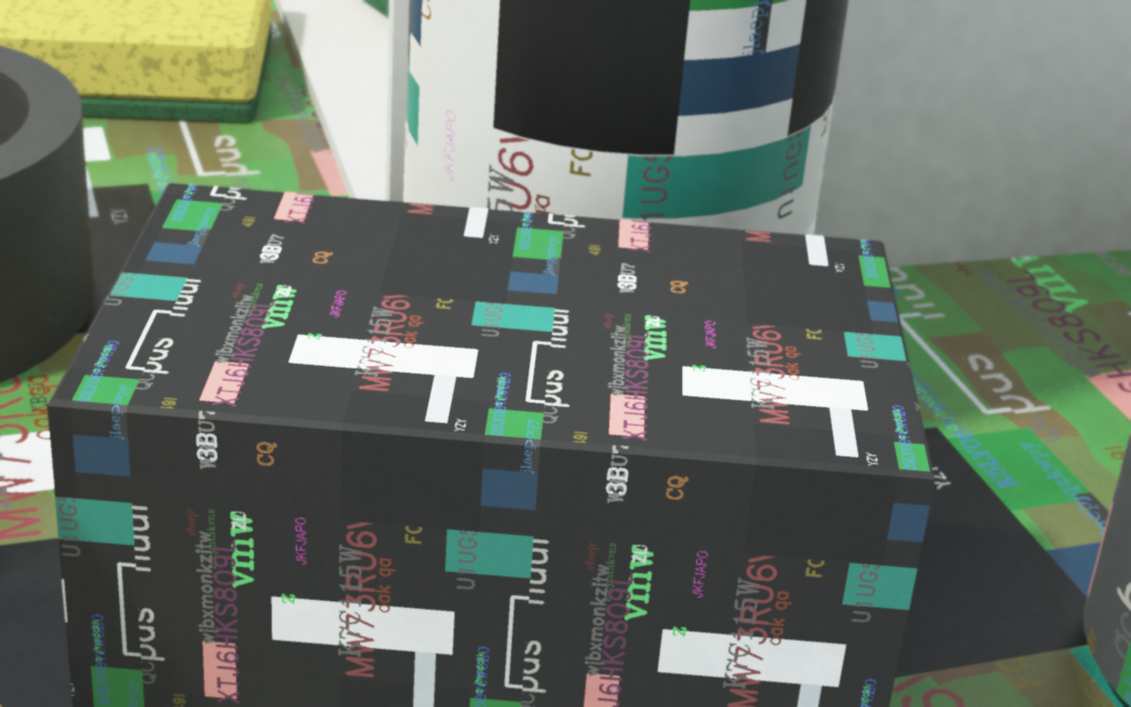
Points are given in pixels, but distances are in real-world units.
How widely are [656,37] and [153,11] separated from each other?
249mm

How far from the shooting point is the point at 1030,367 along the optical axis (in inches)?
17.74

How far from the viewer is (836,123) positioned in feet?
1.524

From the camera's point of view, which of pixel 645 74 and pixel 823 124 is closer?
pixel 645 74

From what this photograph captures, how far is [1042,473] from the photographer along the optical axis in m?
0.411

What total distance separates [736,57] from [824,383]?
84 millimetres

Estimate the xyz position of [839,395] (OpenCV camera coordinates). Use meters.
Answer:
(0.041, 0.006, 0.282)

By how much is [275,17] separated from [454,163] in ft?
0.890

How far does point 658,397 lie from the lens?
27.8cm

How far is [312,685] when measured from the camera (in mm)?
290

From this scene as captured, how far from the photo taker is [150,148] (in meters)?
0.523

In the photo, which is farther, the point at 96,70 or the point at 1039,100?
the point at 96,70

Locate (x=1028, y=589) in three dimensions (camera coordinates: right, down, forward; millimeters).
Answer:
(92, 47, 374)

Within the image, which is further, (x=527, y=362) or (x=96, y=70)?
(x=96, y=70)

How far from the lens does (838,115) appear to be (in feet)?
1.521

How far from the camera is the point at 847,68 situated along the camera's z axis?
0.458 meters

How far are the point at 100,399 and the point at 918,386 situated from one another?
22.7 centimetres
